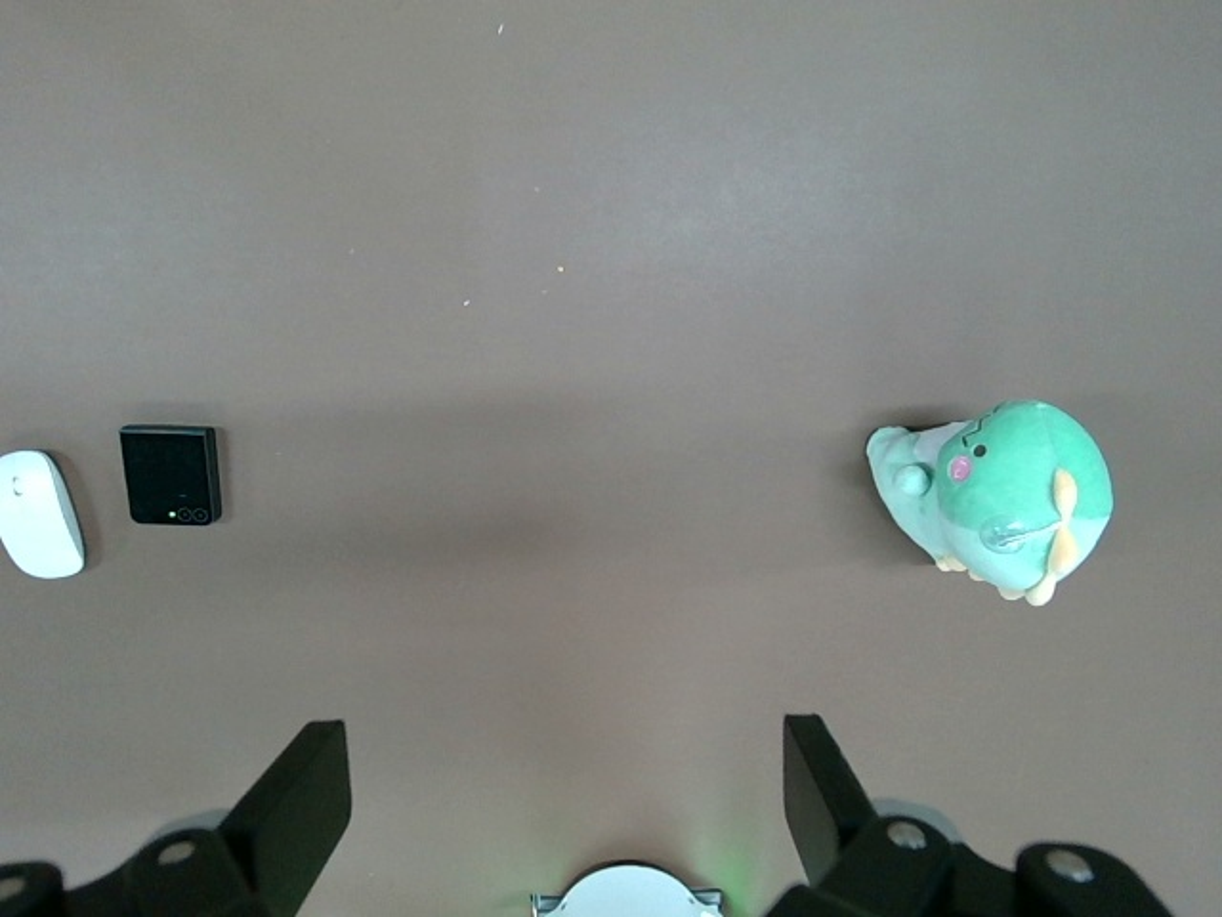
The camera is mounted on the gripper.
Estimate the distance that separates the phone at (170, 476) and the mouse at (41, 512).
11.5 cm.
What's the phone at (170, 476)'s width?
7.7 cm.
